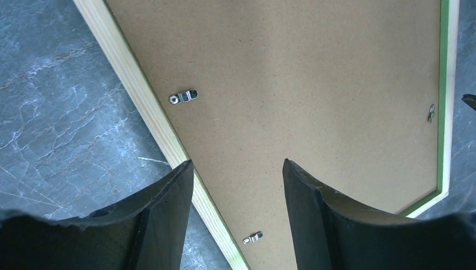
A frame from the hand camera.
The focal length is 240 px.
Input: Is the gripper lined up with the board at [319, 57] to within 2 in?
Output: no
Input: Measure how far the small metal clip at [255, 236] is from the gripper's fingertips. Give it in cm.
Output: approx. 15.7 cm
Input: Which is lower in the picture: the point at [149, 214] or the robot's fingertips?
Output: the point at [149, 214]
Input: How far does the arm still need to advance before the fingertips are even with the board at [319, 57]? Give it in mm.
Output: approx. 122 mm
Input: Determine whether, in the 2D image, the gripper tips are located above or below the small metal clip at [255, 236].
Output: above
